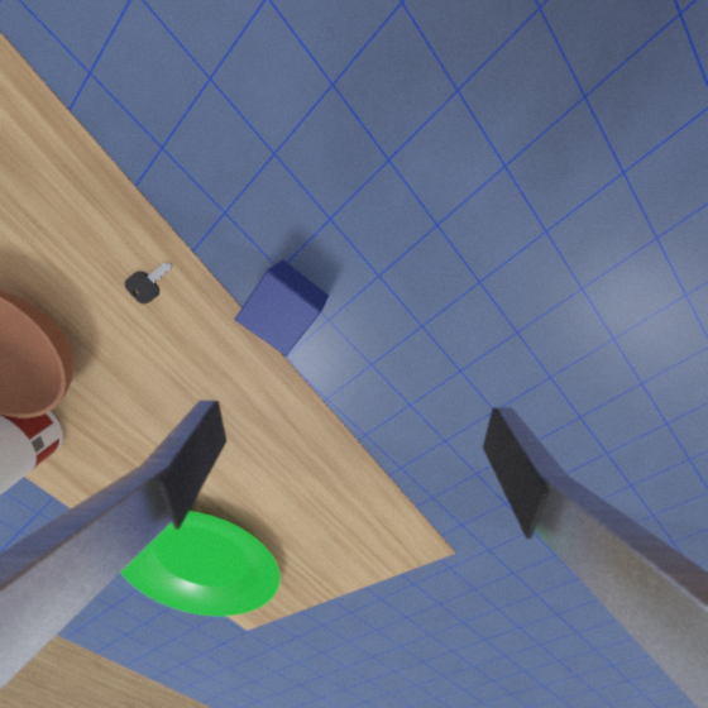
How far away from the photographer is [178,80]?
18.2 cm

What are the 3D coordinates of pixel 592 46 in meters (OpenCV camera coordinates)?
(0.123, -0.159, 0.167)

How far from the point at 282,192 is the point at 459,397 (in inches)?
7.77

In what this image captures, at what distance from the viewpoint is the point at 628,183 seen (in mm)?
192

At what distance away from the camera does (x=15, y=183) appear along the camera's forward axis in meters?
0.208

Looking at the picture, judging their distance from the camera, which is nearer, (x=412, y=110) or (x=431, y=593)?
(x=412, y=110)

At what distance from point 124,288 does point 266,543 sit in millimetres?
285

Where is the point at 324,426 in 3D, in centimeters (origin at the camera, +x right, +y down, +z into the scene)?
(-2.6, 6.3, 27.8)

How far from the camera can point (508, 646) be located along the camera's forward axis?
413 millimetres

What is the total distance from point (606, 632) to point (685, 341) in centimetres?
38.5

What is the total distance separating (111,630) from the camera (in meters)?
0.447

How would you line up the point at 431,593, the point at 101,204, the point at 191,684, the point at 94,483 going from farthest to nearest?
the point at 191,684 > the point at 431,593 > the point at 94,483 > the point at 101,204

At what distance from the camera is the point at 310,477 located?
0.304m

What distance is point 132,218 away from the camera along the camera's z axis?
0.213m

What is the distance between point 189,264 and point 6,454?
0.204 meters

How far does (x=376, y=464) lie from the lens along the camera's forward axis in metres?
0.293

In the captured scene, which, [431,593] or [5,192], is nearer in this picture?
[5,192]
